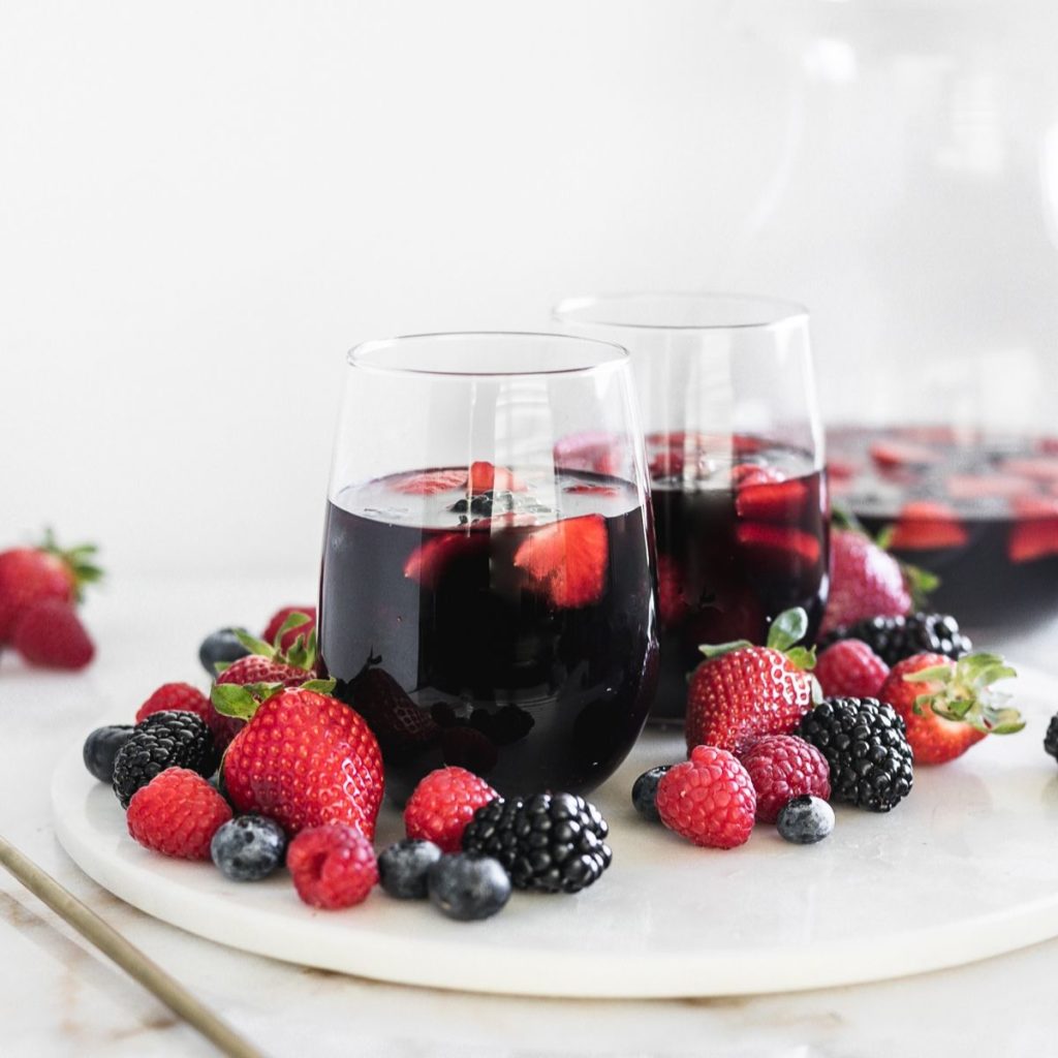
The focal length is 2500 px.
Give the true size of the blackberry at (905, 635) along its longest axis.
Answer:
Approx. 0.043 meters
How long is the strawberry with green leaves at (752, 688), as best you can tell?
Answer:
Approx. 0.044 meters
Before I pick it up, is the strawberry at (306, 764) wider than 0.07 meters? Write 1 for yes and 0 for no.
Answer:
0
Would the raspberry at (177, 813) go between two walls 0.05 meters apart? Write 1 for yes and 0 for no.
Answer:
1
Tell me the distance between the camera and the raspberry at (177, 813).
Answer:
Approx. 0.606 meters
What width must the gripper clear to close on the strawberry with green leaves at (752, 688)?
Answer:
Approx. 0.030 meters
